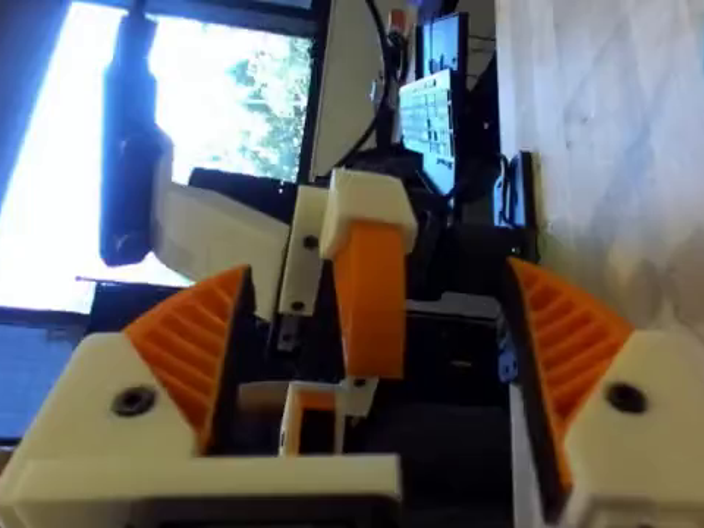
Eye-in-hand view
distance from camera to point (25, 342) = 223 cm
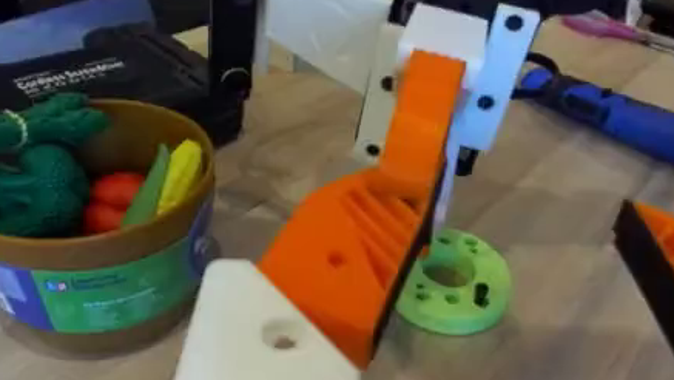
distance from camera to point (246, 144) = 52 cm
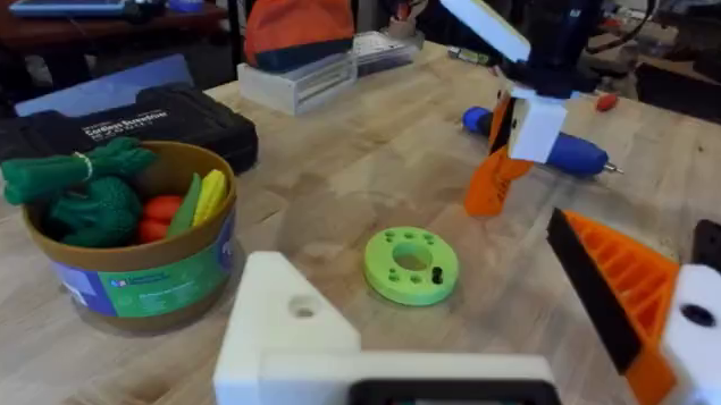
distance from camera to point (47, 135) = 41 cm
